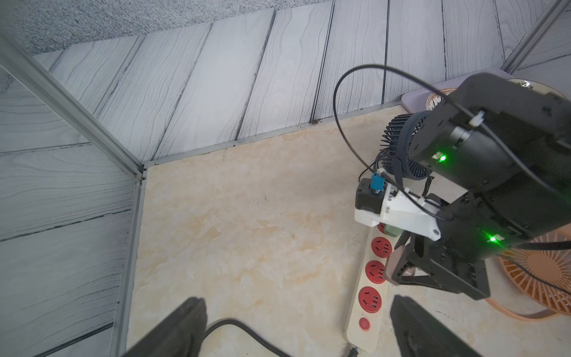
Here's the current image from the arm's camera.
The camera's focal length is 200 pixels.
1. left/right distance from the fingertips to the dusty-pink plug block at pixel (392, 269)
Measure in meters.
Right by 0.134 metres.
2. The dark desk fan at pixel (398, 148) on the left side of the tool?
Nope.
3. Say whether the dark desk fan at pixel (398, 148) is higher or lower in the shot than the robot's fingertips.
Higher.
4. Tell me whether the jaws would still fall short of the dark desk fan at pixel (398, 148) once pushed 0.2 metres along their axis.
Yep.
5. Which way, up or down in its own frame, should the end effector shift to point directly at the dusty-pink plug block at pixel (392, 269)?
Down.
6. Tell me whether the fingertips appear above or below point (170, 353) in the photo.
Above.
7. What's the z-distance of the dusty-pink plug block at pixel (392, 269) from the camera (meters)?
0.268 metres.
